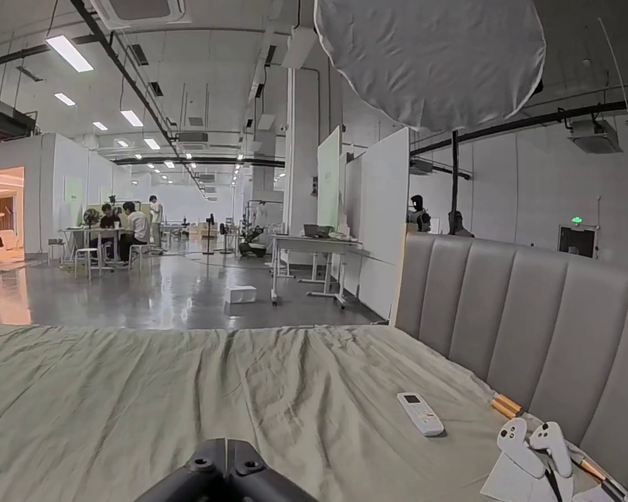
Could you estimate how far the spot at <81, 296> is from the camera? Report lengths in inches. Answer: Depth: 121.4 inches.
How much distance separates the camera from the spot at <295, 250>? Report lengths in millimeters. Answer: 3549 millimeters or so.
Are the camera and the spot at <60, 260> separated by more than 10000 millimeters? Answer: no
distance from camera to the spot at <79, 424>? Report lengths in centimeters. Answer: It's 36.9 centimeters away.
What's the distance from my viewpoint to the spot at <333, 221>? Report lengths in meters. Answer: About 4.104 meters.
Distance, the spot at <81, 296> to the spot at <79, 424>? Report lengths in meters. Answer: About 3.608 meters, straight-line.
